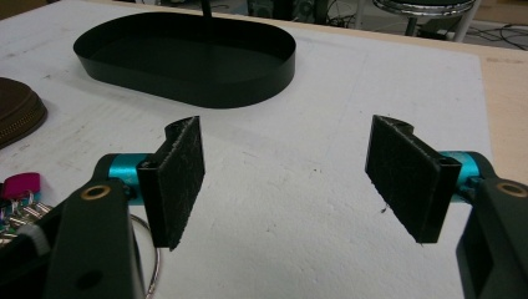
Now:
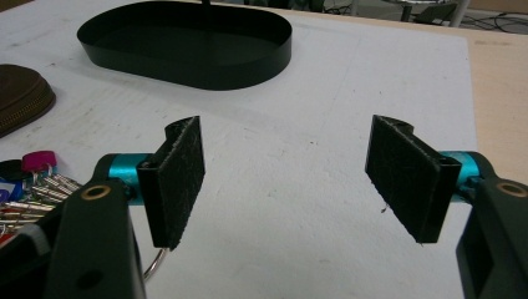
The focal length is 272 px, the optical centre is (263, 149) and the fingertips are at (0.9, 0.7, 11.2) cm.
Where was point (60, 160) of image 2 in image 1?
[45, 183]
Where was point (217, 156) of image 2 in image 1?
[212, 183]
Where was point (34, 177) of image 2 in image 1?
[13, 206]
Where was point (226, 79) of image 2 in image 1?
[225, 96]
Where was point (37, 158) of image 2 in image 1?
[21, 182]
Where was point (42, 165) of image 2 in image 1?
[24, 191]
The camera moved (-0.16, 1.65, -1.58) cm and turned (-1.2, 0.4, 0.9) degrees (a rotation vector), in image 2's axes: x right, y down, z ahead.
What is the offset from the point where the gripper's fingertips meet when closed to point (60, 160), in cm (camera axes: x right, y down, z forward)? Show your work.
Match in image 1: (45, 183)
Lens distortion: small
With the camera's turn undone = (45, 183) rotated by (1.2, -0.4, -0.9) degrees = (43, 181)
Shift in y = 181 − 160 = 21 px
Pixels from centre = 181 − 149 = 32 px
Depth = (focal length × move down − pixels from centre × move ahead) / shift = (272 × 1.65 − 32 × (-1.58)) / 21 = (448.8 − (-50.56)) / 21 = 499.36 / 21 = 23.8 cm
Right of the camera ≈ -18.0 cm
Down from the camera ≈ 1.0 cm
Offset = (right, down, depth) − fingertips = (-18.0, 1.0, 23.8) − (0.9, 0.7, 11.2) = (-18.9, 0.3, 12.6) cm
Is that point where the fingertips would close? no
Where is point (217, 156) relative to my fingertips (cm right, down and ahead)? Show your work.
Match in image 1: (212, 183)
Lens distortion: small
With the camera's turn undone = (212, 183) rotated by (1.2, -0.4, -0.9) degrees = (211, 178)
Shift in y = 178 − 156 = 22 px
Pixels from centre = 178 − 149 = 29 px
Depth = (focal length × move down − pixels from centre × move ahead) / shift = (272 × 1.65 − 29 × (-1.58)) / 22 = (448.8 − (-45.82)) / 22 = 494.62 / 22 = 22.5 cm
Right of the camera = (x − centre x) × depth / focal length = (217 − 263) × 22.5 / 272 = -3.8 cm
Down from the camera = (y − centre y) × depth / focal length = (156 − 149) × 22.5 / 272 = 0.6 cm
Offset = (right, down, depth) − fingertips = (-3.8, 0.6, 22.5) − (0.9, 0.7, 11.2) = (-4.7, -0.1, 11.3) cm
Is that point where the fingertips would close? no
